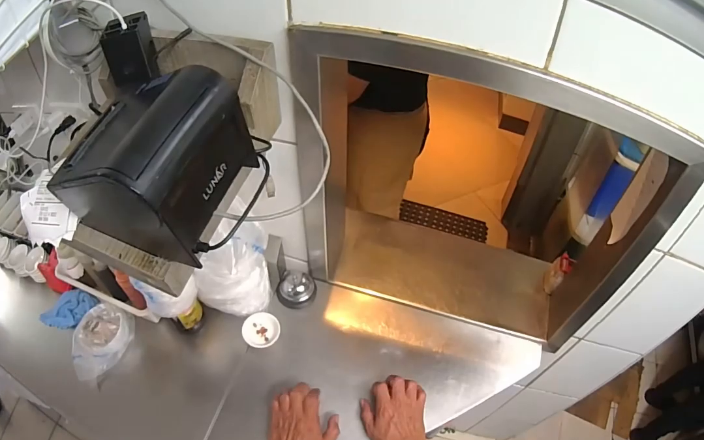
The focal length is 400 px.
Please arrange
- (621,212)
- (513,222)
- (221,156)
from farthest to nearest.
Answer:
(513,222) > (621,212) > (221,156)

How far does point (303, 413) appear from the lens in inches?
22.96

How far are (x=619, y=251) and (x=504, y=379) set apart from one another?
1.107ft

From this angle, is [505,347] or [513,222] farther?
[513,222]

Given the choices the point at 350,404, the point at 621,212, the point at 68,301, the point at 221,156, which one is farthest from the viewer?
the point at 68,301

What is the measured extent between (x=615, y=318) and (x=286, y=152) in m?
0.66

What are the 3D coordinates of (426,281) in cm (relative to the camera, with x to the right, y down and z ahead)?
(16.1, 13.1, 84.5)

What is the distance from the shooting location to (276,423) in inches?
23.34

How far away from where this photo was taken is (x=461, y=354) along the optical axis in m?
0.73

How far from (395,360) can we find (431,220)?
4.628 ft

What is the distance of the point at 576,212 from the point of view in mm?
1478

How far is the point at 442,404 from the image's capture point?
0.66m

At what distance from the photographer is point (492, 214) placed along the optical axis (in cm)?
210.6

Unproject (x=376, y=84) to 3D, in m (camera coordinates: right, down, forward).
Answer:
(0.073, -0.389, 1.101)

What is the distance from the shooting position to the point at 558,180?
1704mm

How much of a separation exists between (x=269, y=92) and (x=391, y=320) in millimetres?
495

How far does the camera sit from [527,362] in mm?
721

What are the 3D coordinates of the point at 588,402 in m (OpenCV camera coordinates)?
(1.075, 0.777, 1.428)

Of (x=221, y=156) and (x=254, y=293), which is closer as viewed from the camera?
(x=221, y=156)

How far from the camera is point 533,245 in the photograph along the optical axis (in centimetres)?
193.5

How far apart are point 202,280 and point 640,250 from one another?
2.383 feet

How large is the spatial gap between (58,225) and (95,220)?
0.05m
